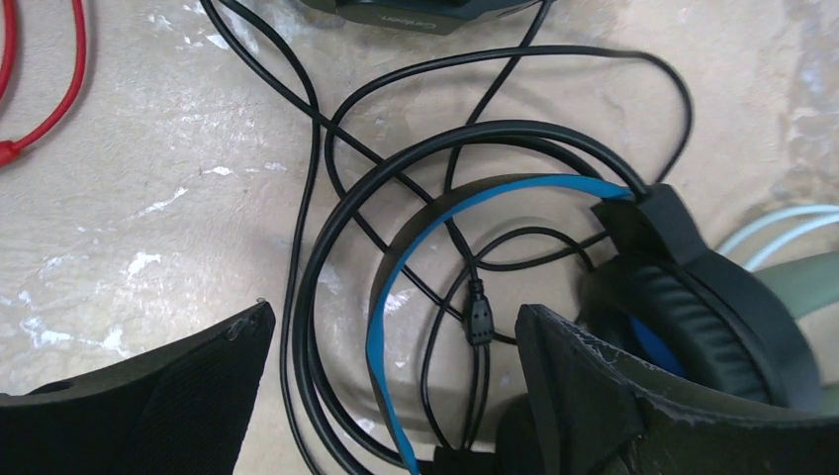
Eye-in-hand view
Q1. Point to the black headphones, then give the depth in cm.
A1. [693, 287], 17.0 centimeters

